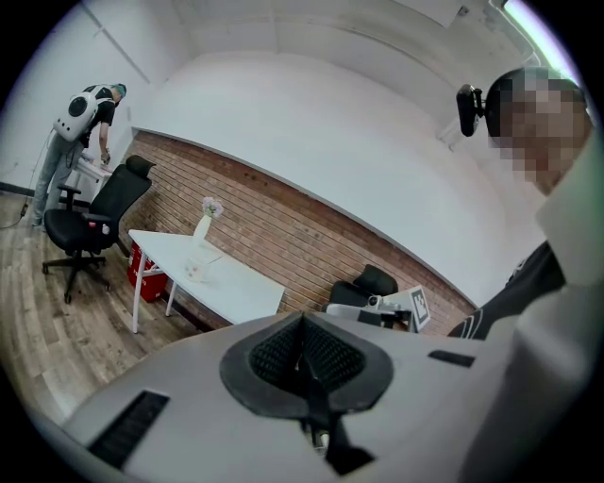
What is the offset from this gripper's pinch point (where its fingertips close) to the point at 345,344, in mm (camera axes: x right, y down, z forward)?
(15, 2, -45)

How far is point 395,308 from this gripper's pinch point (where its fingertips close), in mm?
169

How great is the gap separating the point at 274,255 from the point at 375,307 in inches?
35.07

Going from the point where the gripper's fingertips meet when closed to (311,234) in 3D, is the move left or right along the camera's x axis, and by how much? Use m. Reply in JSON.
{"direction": "right", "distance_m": 0.061}

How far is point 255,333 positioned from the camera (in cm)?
7.2

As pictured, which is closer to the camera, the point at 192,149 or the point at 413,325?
the point at 413,325

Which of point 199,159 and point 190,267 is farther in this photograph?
point 199,159

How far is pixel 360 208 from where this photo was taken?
0.938 metres

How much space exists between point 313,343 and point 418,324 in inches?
7.38

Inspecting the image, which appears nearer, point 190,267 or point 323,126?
point 190,267

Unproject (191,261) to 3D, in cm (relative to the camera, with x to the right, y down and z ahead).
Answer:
(-42.1, 7.8, 45.7)

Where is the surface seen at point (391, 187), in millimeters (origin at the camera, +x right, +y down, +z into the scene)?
(676, -414, 951)

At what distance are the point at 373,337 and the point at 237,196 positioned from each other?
1213 mm

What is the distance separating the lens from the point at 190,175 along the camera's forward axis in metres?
1.058

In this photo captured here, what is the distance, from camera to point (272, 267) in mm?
1047

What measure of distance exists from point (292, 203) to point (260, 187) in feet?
0.934

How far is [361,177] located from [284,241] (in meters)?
0.744

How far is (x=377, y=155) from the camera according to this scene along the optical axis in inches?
37.67

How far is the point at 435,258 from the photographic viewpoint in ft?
3.115

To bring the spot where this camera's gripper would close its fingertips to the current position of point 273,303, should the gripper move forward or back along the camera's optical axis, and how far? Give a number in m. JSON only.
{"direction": "forward", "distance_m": 0.592}

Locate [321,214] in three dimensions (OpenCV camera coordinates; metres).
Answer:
(0.143, -0.204, 1.071)

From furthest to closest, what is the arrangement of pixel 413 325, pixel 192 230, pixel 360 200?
pixel 192 230 → pixel 360 200 → pixel 413 325

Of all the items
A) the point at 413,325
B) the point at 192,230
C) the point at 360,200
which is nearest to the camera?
the point at 413,325

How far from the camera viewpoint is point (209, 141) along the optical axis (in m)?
0.926

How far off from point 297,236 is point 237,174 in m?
0.723

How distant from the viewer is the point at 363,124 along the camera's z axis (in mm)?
965

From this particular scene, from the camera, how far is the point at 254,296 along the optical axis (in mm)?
663
